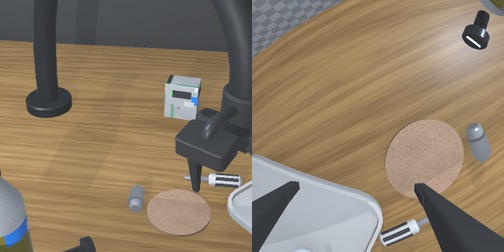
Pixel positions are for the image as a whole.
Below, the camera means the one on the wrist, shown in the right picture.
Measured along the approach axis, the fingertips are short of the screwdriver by 37 millimeters.
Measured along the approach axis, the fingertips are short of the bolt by 25 millimeters.
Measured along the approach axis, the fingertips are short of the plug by 33 millimeters.
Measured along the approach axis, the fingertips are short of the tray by 51 millimeters.
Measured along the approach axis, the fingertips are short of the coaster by 50 millimeters.
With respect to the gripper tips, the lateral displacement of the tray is 62 millimeters to the left.
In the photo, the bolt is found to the right of the gripper.
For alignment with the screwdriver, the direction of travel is right.
